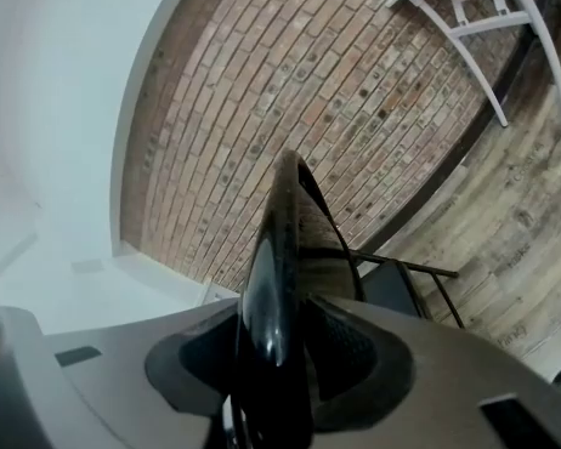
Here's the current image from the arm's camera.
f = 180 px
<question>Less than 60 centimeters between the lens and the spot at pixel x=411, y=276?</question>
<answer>Yes</answer>
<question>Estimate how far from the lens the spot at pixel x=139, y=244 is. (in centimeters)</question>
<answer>Approx. 110 centimeters</answer>
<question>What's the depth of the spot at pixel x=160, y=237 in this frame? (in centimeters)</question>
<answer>Approx. 103 centimeters</answer>
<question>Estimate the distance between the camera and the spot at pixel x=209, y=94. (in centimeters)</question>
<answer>Approx. 58 centimeters</answer>
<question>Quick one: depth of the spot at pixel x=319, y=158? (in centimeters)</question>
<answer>Approx. 71 centimeters</answer>
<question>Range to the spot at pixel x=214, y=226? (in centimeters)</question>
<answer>Approx. 94 centimeters</answer>
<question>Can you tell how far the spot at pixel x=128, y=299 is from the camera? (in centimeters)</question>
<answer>Approx. 93 centimeters</answer>
